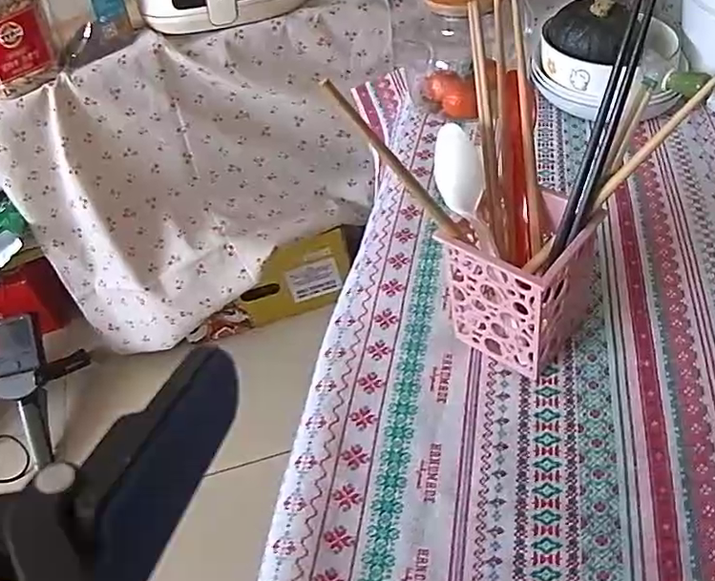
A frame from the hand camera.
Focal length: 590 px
Give the depth of the spot at pixel (x=498, y=355) relative to the camera.

0.381 m

Identify whichever of the spot at pixel (x=659, y=154) and the spot at pixel (x=346, y=238) lies farther from the camera.

the spot at pixel (x=346, y=238)

From this vantage point, how far off is the spot at pixel (x=270, y=194)?

0.783 m

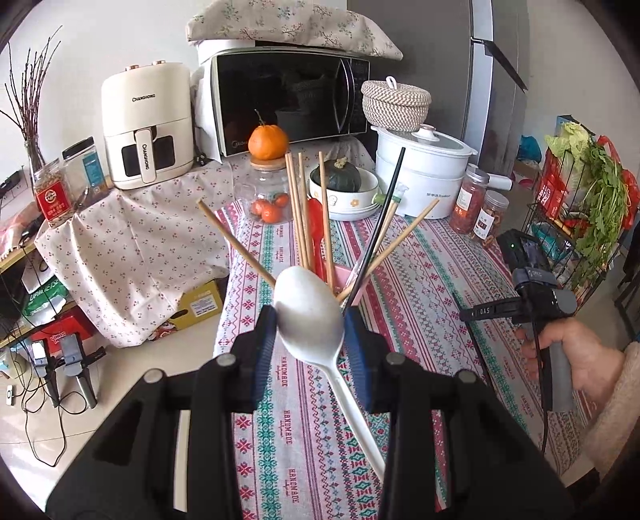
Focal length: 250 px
Give the depth of the red utensil at pixel (x=315, y=236) relative to the camera.

0.271 m

Identify whichever of the white plastic spoon at pixel (x=310, y=315) and the pink perforated utensil basket at pixel (x=343, y=280) lies farther from the camera.

the pink perforated utensil basket

From this vantage point, how far off is the spot at pixel (x=311, y=236)?

0.269 m

